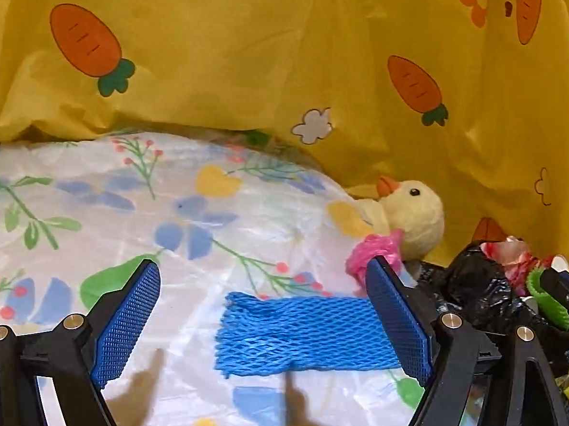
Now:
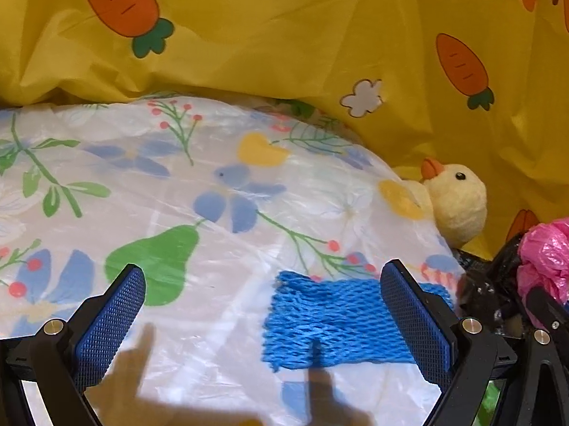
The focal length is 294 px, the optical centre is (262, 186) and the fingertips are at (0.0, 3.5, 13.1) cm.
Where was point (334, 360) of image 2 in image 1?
[278, 368]
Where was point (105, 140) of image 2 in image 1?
[75, 176]
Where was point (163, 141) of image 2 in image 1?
[127, 176]
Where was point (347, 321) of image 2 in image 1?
[289, 333]
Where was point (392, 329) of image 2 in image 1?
[335, 340]
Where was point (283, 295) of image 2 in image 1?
[232, 312]
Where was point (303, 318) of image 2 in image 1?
[250, 332]
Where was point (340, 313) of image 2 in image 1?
[282, 327]
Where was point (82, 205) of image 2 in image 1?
[58, 238]
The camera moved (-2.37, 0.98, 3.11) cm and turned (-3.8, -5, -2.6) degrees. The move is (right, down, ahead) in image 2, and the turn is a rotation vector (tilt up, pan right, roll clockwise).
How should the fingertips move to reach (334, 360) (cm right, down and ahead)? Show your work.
Same point in image 1: (278, 368)
Lens distortion: too large to triangulate
Estimated depth ≈ 15.7 cm
Right of the camera ≈ 4.5 cm
Down from the camera ≈ 11.1 cm
From the fingertips = (right, down, depth) - fingertips = (4.5, 11.1, 15.7) - (0.0, 3.5, 13.1) = (4.5, 7.6, 2.6) cm
Is that point where the fingertips would close? no
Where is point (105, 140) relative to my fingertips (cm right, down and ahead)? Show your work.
Same point in image 1: (75, 176)
Lens distortion: too large to triangulate
Estimated depth ≈ 29.2 cm
Right of the camera ≈ -17.7 cm
Down from the camera ≈ -5.1 cm
From the fingertips = (right, down, depth) - fingertips = (-17.7, -5.1, 29.2) - (0.0, 3.5, 13.1) = (-17.7, -8.6, 16.1) cm
Is that point where the fingertips would close? no
